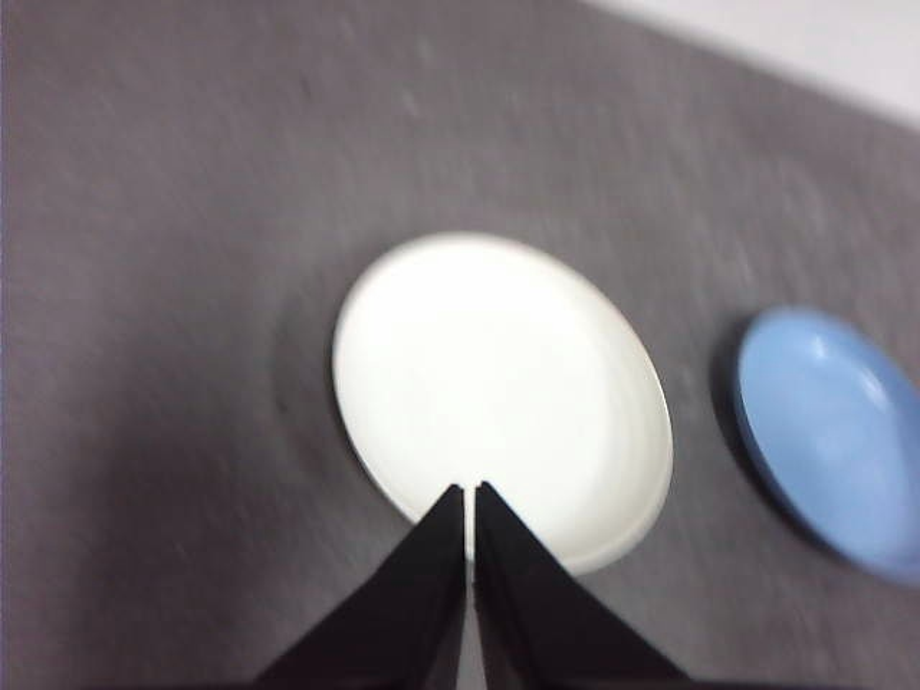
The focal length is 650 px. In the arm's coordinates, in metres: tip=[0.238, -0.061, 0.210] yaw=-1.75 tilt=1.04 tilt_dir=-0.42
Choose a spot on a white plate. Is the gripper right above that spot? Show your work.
White plate: at (502, 396)
Spot straight below the gripper: (296, 678)
Gap right in the image ≈ 0.093 m
Gap up in the image ≈ 0.152 m
Image right, in the arm's axes = (cos(yaw), sin(yaw)) = (cos(-1.75), sin(-1.75)) = (-0.178, -0.984)
Image up, in the arm's axes = (-sin(yaw), cos(yaw)) = (0.984, -0.178)
Move = gap right × image right + gap up × image up = 0.093 × (-0.178, -0.984) + 0.152 × (0.984, -0.178) = (0.133, -0.119) m
New position = tip + move = (0.238, -0.061) + (0.133, -0.119) = (0.371, -0.180) m
Length of the move = √(0.133² + (-0.119)²) = 0.178 m
Lined up (within 0.02 m)? 0.178 ≥ 0.02, so no
